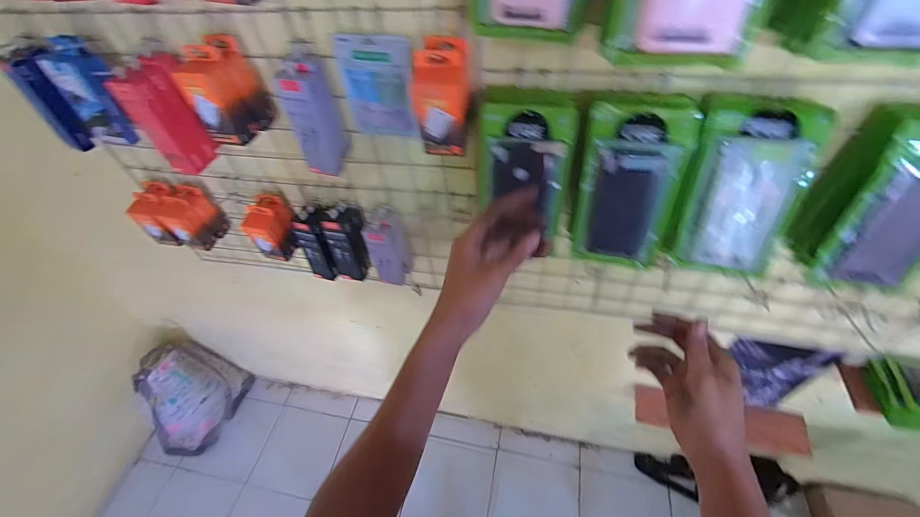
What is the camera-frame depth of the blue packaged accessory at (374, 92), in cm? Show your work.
Edge pixels: (374, 34), (374, 134)
Physical span parallel to the image plane ≈ 13.8 cm
Span in the image = 134 − 34 = 100 px
Focal length ≈ 400 px
Depth = focal length × physical span / span in the image = 400 × 13.8 / 100 = 55.2 cm
